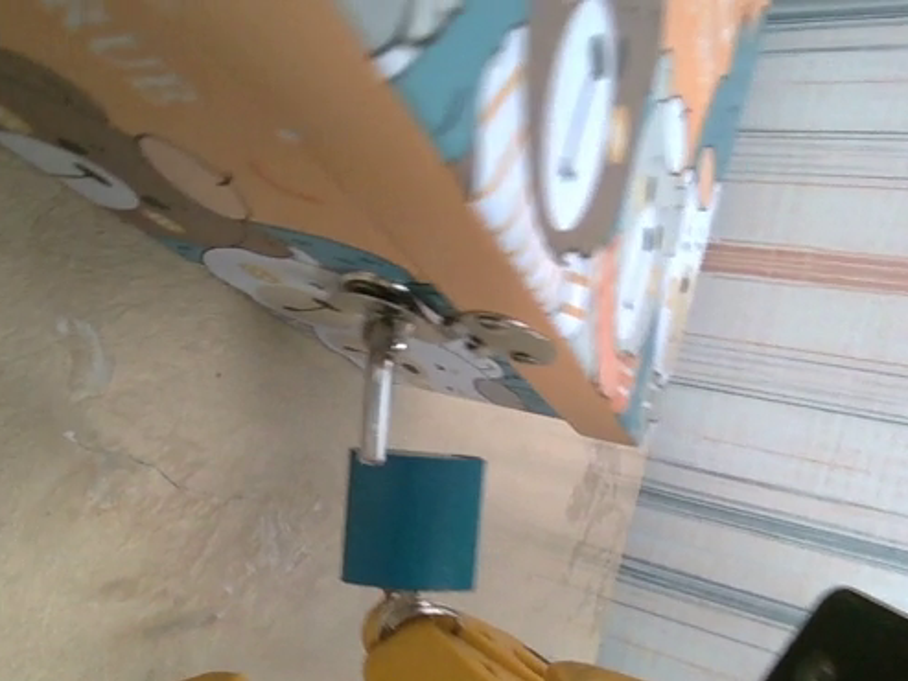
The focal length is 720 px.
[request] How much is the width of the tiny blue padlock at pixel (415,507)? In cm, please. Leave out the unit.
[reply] 2.4
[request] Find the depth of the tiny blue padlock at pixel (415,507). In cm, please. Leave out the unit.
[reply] 12.5
